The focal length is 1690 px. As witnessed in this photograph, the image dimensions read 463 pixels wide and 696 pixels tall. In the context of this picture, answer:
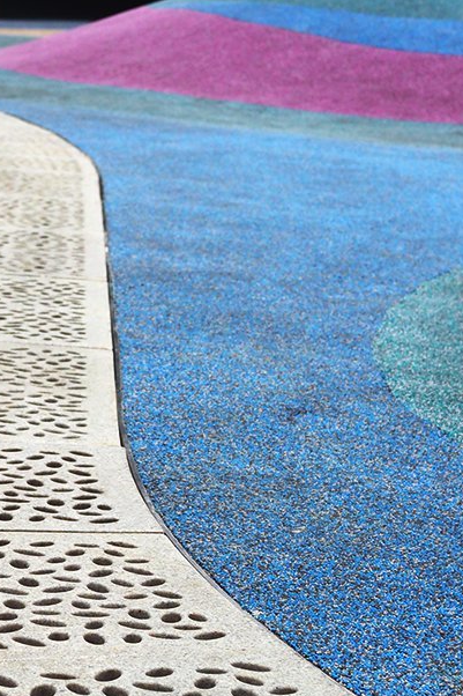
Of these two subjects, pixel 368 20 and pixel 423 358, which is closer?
pixel 423 358

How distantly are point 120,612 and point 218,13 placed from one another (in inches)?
481

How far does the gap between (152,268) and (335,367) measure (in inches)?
55.7

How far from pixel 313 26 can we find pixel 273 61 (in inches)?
31.4

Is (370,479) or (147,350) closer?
(370,479)

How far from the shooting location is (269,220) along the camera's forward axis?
23.4 ft

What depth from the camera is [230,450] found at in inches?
150

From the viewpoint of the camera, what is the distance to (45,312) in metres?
5.02

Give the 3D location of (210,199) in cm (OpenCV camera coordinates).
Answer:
(-9, -67, 766)

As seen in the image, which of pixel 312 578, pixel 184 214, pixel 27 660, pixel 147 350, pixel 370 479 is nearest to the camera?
pixel 27 660

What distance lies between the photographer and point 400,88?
505 inches

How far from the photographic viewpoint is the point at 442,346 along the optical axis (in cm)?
497

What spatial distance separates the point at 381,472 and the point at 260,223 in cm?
341

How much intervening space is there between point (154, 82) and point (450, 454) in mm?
9919

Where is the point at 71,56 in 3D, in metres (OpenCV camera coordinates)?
(-1.38, -2.51, 14.40)

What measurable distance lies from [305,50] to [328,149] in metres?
3.64

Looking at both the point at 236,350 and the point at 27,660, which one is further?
the point at 236,350

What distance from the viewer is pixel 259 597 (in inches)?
117

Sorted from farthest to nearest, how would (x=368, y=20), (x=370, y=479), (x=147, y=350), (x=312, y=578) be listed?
(x=368, y=20)
(x=147, y=350)
(x=370, y=479)
(x=312, y=578)

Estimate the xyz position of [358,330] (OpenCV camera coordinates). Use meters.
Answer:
(0.38, -0.05, 5.11)

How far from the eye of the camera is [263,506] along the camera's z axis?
343cm

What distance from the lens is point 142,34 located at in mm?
14467

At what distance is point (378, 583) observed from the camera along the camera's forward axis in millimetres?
3061
